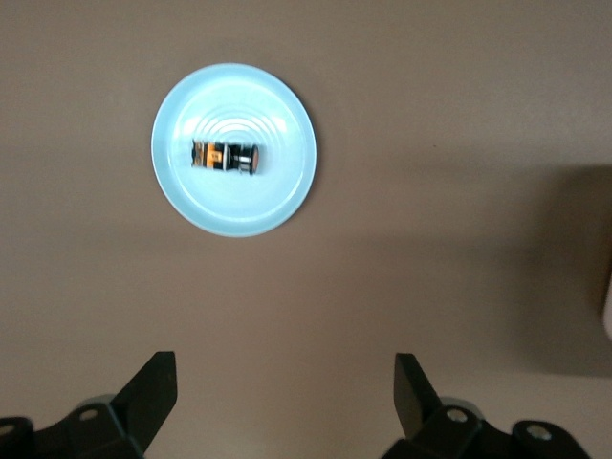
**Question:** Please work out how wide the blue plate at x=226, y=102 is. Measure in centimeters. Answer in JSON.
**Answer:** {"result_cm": 18.3}

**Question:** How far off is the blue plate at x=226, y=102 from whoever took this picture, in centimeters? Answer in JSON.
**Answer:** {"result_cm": 40.4}

